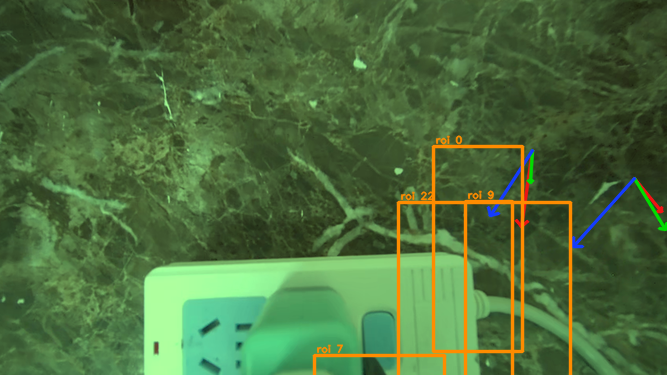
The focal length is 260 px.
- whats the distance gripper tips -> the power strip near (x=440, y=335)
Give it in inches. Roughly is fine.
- 2 inches.
